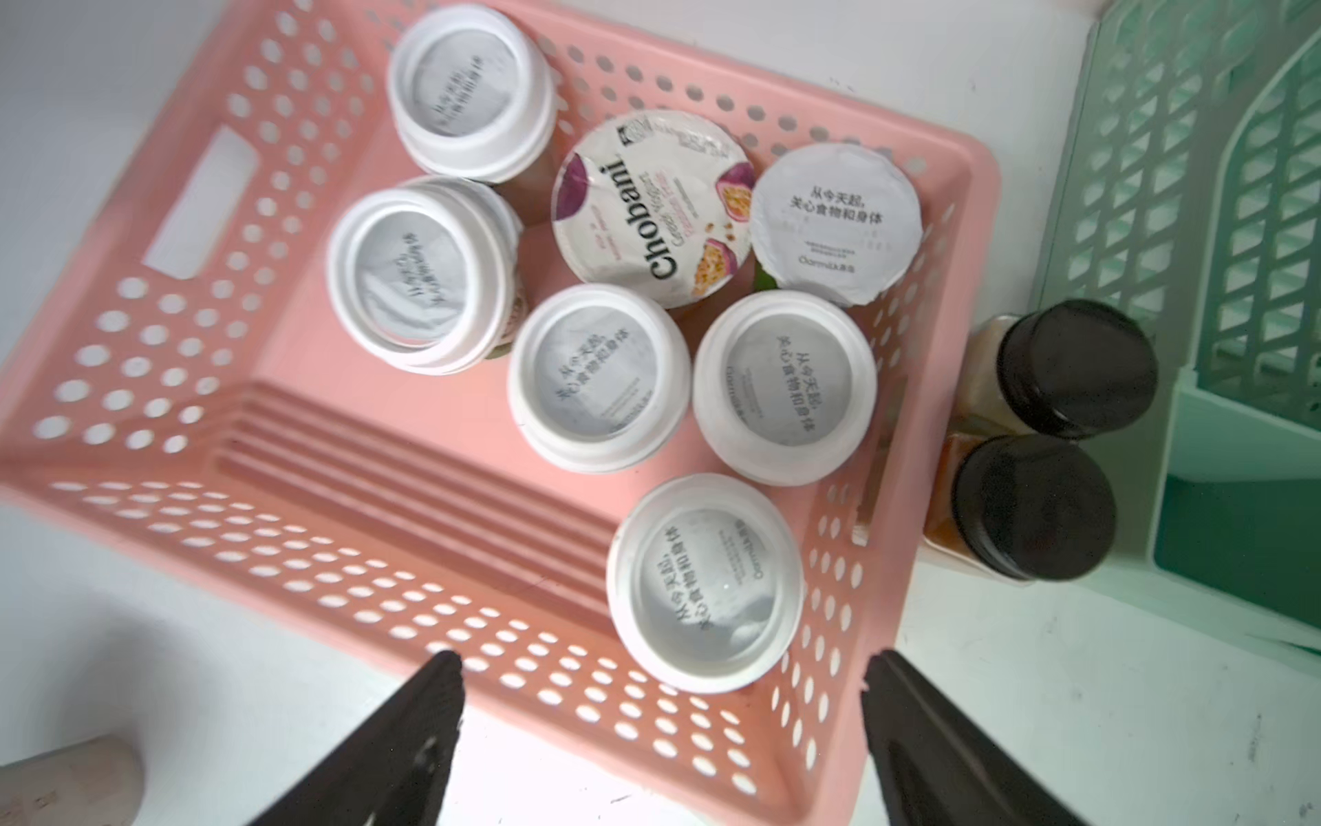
<question>Would a ruler show the white-lidded cup at (704, 583) as wider than 20 centimeters?
[A] Yes
[B] No</question>
<answer>B</answer>
